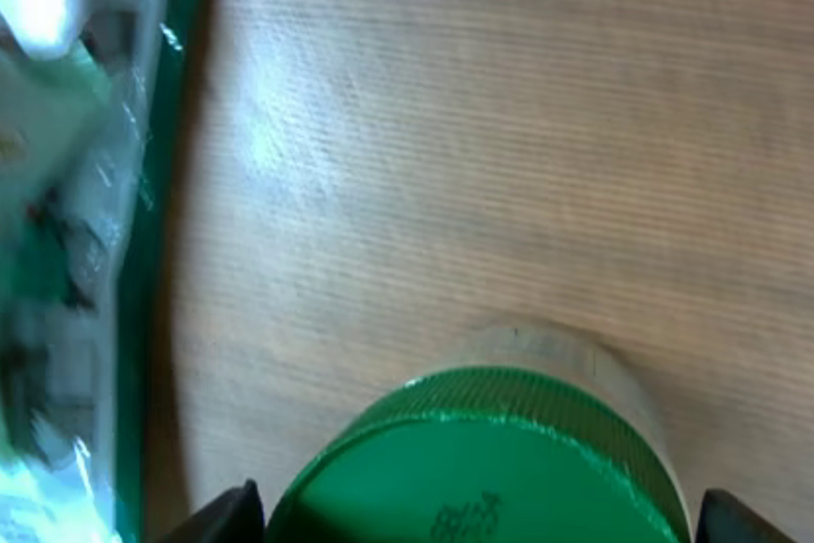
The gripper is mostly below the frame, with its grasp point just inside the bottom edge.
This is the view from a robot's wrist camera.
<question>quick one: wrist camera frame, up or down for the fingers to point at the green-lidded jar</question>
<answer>I'd say up.</answer>
